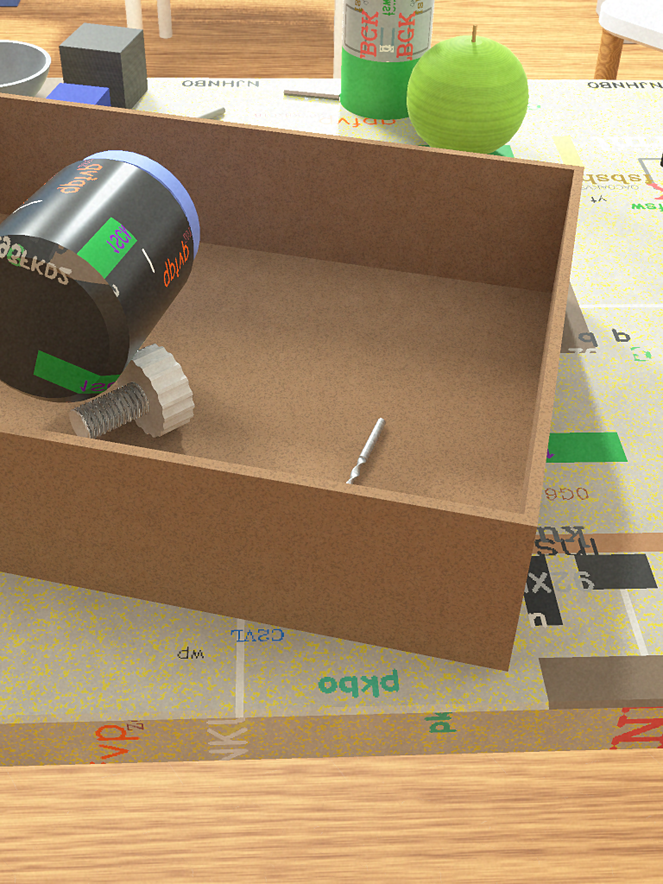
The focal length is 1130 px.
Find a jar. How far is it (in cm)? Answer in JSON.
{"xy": [91, 273], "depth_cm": 43.0}
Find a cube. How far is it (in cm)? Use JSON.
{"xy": [107, 61], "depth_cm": 74.1}
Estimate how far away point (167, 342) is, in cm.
56.1
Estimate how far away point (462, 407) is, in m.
0.528
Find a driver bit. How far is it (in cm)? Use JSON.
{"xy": [312, 94], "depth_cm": 78.9}
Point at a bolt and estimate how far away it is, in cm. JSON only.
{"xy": [140, 398], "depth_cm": 49.1}
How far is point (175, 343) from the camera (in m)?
0.561
